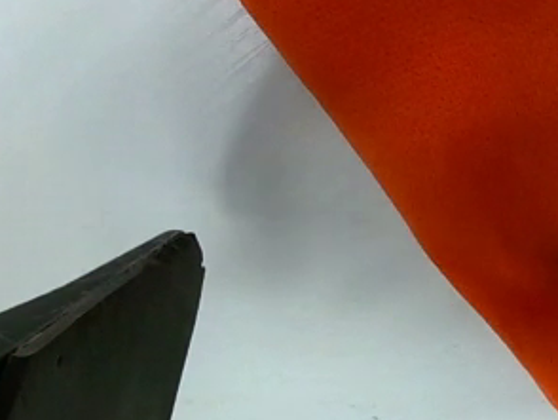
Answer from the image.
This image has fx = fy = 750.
Operator: Report the point-to-point distance between the surface at x=14, y=164 and the surface at x=367, y=310. Answer in a sentence.
Robot: The actual distance between the surface at x=14, y=164 and the surface at x=367, y=310 is close to 87 mm.
Operator: Which is nearer to the camera, would you say: the surface at x=14, y=164 or the surface at x=319, y=135? Answer in a sentence.
Robot: Of the surface at x=14, y=164 and the surface at x=319, y=135, the shallower in depth is the surface at x=319, y=135.
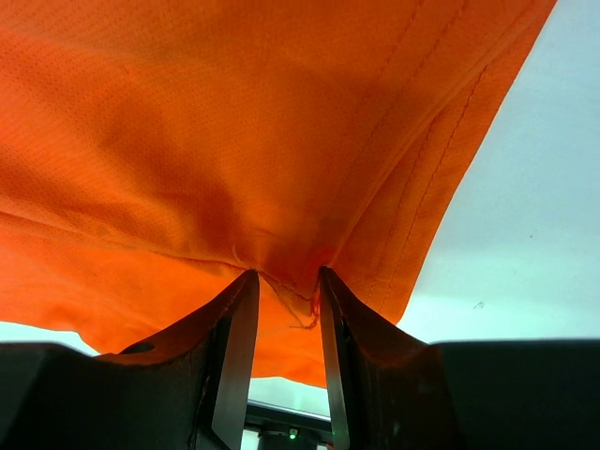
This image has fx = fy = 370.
Operator: Report the point-to-point distance between the surface at x=369, y=66 and the surface at x=336, y=306. Answer in a sentence.
Robot: The actual distance between the surface at x=369, y=66 and the surface at x=336, y=306 is close to 63 mm.
